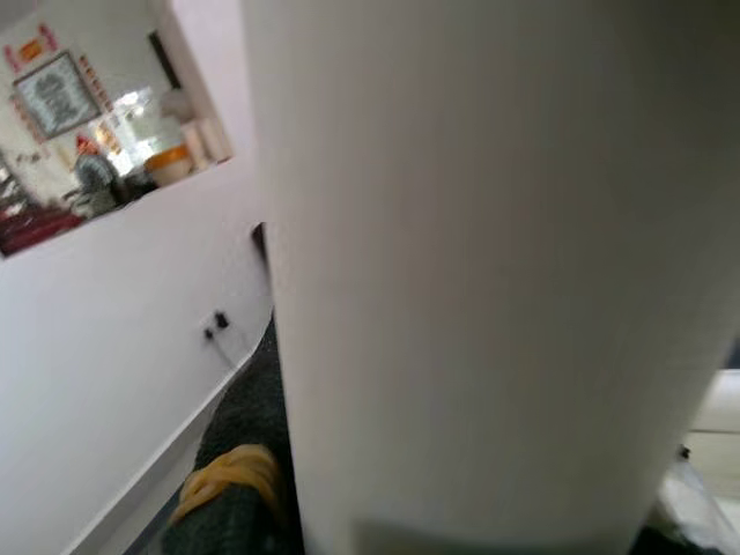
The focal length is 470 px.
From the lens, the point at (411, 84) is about 4.5 centimeters away.
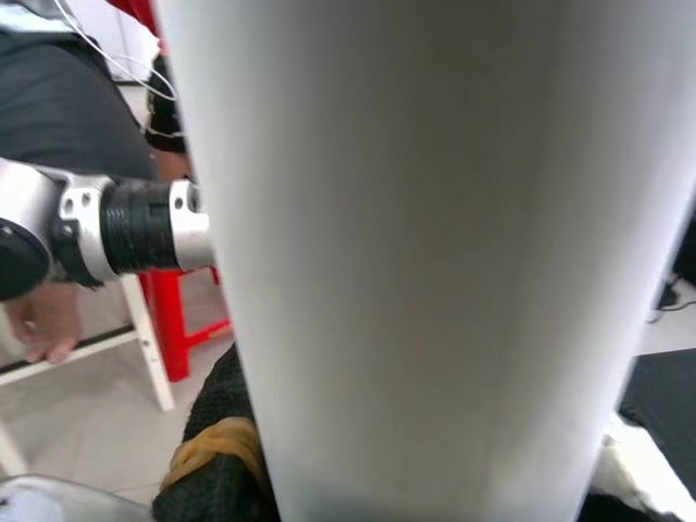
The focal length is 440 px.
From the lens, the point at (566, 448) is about 6.4 centimeters away.
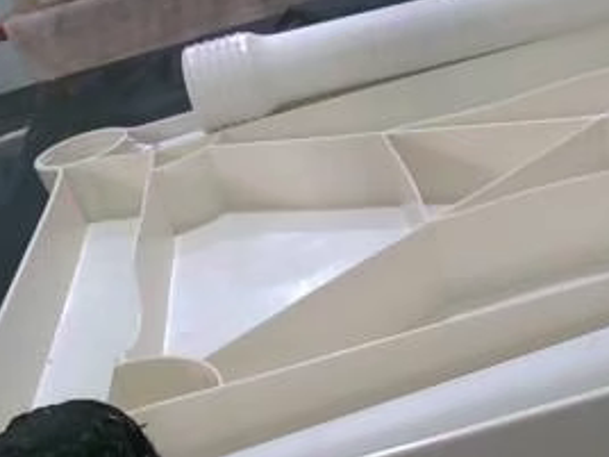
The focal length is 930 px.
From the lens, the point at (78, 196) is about 46.3 centimeters away.
